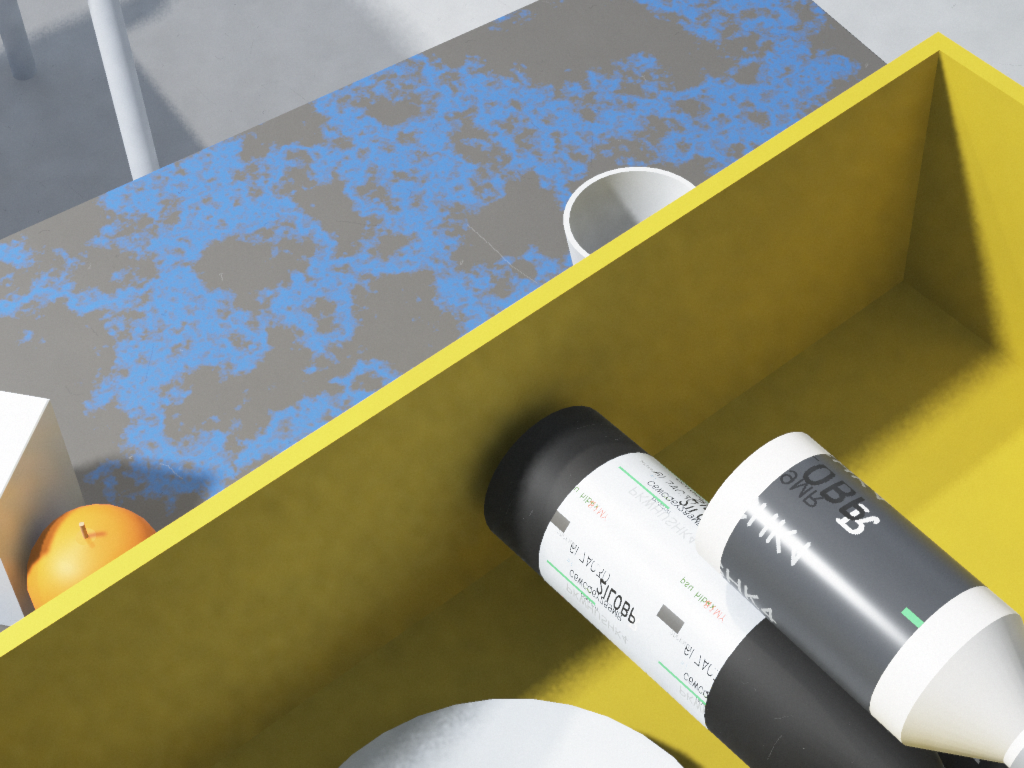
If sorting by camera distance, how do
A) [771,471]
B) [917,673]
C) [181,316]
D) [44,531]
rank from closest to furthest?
[917,673]
[771,471]
[44,531]
[181,316]

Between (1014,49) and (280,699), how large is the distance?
1.57 meters

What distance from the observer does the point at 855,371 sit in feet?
3.56

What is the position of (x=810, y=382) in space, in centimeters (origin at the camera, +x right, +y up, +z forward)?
(16.0, 0.1, 108.1)

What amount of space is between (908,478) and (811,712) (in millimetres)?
244

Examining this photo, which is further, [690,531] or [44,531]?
[44,531]

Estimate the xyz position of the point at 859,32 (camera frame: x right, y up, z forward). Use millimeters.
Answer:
(395, 400, 2302)

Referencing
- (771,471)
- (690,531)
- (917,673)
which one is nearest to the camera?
(917,673)

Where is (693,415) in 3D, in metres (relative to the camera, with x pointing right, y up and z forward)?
(0.095, -0.016, 1.056)

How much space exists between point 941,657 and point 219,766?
14.17 inches

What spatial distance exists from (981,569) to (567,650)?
0.687 ft

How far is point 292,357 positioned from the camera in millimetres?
1112

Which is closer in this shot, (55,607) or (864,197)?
(55,607)

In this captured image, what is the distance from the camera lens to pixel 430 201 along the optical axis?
1.19 m

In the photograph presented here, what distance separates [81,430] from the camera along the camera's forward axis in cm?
108.4

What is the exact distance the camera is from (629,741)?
3.027ft

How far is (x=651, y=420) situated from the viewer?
1029 mm

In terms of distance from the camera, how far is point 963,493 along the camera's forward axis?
1.03 metres

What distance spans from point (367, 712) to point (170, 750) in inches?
3.87

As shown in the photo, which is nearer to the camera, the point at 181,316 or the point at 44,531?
the point at 44,531

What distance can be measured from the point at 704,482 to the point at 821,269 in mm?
127

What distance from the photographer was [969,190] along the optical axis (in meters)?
1.04

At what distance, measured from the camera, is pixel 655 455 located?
1.05 metres
